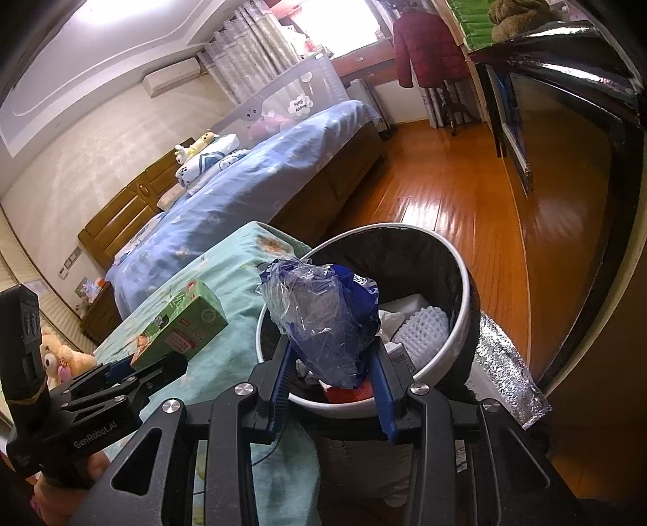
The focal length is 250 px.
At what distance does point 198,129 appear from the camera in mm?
2324

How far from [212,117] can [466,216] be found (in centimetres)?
311.9

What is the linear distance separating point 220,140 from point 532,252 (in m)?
1.99

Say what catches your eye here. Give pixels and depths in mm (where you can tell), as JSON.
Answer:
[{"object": "white-rimmed trash bin", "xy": [465, 291], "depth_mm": 160}, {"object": "silver foil bubble bag", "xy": [505, 364], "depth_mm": 316}, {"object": "carton", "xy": [182, 323], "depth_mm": 154}, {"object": "teddy bear", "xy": [60, 355]}]

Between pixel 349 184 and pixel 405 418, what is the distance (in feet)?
4.47

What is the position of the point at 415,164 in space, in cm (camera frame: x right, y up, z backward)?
(53.8, 73.9, -142.6)

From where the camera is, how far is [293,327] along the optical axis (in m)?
0.11

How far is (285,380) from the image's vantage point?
0.299 ft

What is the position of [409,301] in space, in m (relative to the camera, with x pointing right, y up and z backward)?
(0.096, -0.026, -0.295)

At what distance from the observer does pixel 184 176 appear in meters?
1.50

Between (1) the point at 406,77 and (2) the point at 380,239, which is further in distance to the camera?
(1) the point at 406,77

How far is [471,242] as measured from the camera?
0.81 metres

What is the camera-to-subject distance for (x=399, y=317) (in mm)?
278

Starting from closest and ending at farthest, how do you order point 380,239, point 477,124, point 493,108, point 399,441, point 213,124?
point 399,441 < point 380,239 < point 493,108 < point 477,124 < point 213,124

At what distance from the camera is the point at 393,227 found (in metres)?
0.25

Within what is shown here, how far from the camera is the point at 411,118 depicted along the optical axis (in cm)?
202.1

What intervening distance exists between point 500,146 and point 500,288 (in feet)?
2.31

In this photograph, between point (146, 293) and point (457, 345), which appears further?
point (146, 293)
